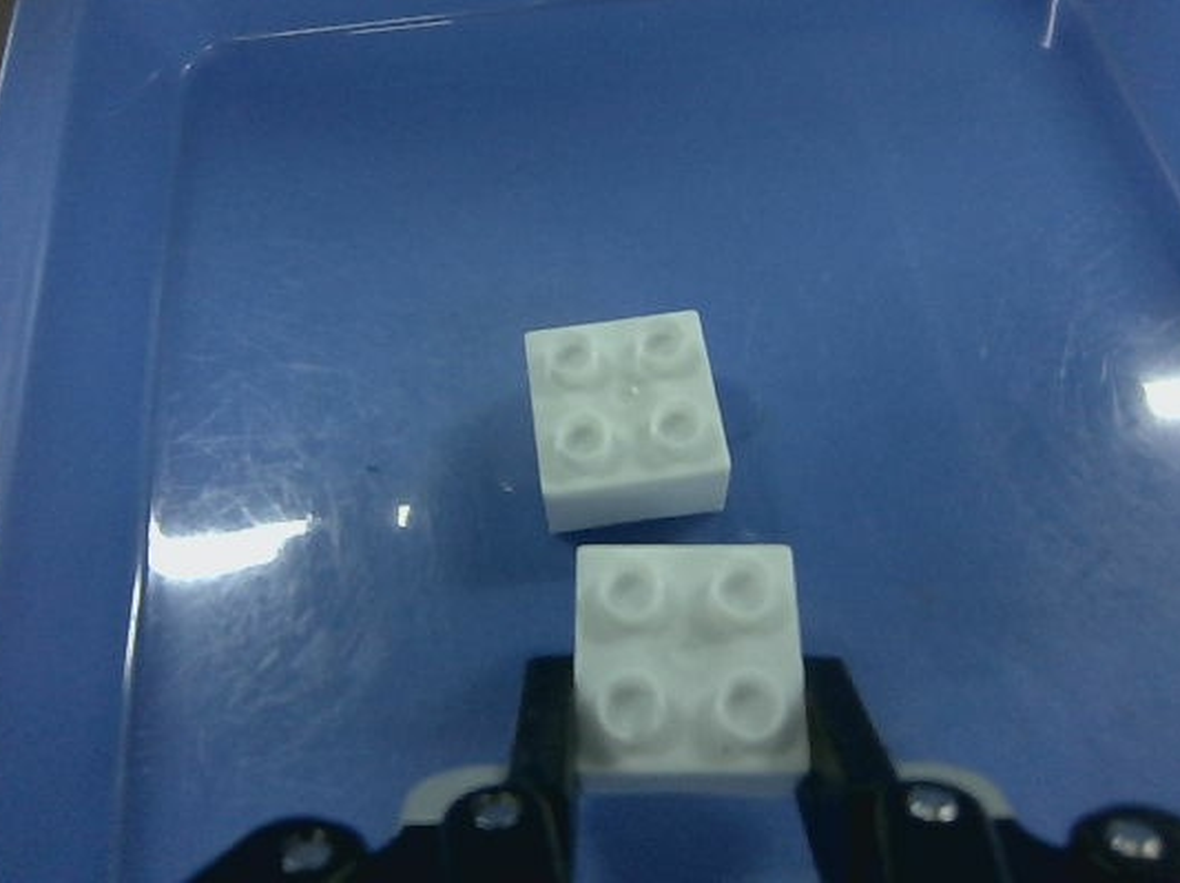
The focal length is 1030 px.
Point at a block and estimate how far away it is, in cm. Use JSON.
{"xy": [632, 445], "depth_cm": 17.3}
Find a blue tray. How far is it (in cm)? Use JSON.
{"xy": [926, 102], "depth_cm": 23.8}
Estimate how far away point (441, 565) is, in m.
0.184
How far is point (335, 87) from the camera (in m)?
0.243
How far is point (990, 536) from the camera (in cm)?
18.5
